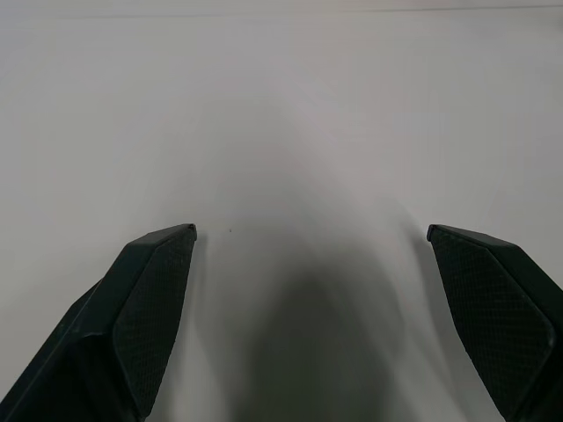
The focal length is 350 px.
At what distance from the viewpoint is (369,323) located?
0.323 feet

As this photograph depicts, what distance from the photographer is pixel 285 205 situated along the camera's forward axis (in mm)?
122

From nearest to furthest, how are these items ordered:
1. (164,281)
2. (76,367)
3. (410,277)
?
(76,367) → (164,281) → (410,277)

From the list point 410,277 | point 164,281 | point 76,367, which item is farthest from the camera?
point 410,277

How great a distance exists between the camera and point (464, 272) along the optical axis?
0.082 metres

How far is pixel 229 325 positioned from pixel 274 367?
0.017 m

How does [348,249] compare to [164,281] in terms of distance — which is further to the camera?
[348,249]

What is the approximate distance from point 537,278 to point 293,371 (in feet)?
0.194

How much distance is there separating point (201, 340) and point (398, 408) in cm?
5.3

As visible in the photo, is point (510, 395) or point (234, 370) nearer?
point (510, 395)

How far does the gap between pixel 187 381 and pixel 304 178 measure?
7.8cm

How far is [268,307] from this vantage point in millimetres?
100

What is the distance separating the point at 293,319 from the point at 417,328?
0.035 meters

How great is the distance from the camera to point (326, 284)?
105mm

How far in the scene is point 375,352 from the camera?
0.307ft

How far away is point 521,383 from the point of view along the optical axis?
0.198ft

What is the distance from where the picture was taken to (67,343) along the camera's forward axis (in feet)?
0.180

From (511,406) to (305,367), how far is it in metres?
0.046

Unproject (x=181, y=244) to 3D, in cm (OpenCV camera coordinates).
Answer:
(-2.5, 0.8, 8.7)

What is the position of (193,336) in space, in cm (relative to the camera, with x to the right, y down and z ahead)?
(-2.4, 3.3, 9.3)

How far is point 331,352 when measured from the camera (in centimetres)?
9.3

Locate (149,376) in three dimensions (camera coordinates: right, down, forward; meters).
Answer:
(-0.026, 0.032, 0.067)
